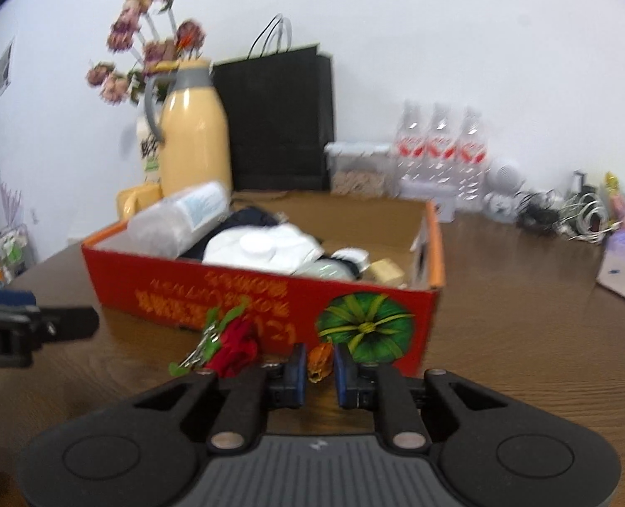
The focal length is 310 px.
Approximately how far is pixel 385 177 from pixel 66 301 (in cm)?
53.0

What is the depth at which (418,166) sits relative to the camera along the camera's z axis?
57.0cm

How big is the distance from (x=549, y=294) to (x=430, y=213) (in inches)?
6.93

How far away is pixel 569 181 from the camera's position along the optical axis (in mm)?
511

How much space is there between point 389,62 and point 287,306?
23.71 inches

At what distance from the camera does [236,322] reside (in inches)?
6.95

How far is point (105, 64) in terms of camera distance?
545mm

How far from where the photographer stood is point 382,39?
0.54m

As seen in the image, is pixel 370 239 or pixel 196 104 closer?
pixel 370 239

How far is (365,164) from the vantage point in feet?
1.72

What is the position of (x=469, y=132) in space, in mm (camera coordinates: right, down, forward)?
(312, -252, 534)

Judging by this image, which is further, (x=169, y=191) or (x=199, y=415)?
(x=169, y=191)

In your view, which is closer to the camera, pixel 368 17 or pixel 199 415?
pixel 199 415

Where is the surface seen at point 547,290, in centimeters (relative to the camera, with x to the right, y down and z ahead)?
(27.6, 3.8, 28.5)

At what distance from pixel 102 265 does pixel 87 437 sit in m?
0.25

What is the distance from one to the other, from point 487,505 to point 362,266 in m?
0.30

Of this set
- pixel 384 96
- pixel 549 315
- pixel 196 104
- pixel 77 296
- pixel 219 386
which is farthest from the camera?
pixel 384 96

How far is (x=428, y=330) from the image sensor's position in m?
0.17

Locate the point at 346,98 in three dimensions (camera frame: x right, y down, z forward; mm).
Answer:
(72, -340, 613)

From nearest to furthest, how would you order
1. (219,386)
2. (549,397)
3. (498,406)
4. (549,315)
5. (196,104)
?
1. (498,406)
2. (219,386)
3. (549,397)
4. (549,315)
5. (196,104)

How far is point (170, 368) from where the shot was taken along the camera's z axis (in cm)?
17.5

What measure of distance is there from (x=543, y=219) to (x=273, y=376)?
627 mm

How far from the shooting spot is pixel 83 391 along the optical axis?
0.17m
